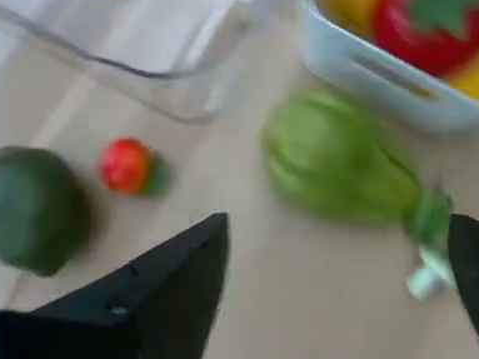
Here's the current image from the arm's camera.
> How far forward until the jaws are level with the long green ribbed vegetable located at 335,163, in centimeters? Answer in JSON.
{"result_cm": 10.9}
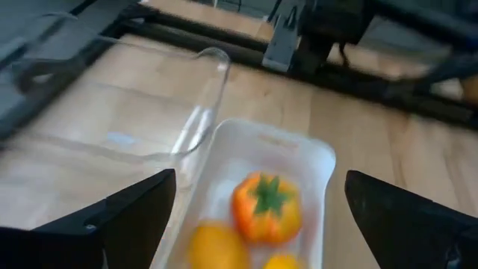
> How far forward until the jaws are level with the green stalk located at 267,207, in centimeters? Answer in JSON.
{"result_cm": 10.9}
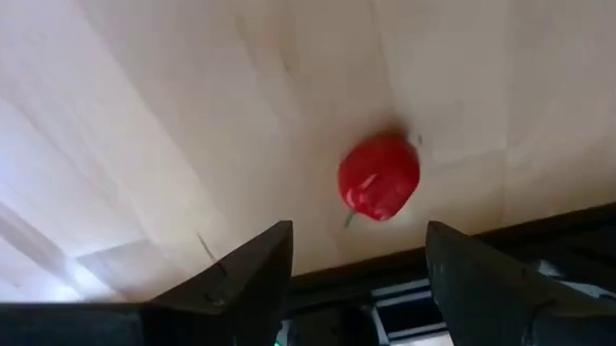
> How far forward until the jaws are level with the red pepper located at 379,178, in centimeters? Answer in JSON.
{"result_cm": 3.3}
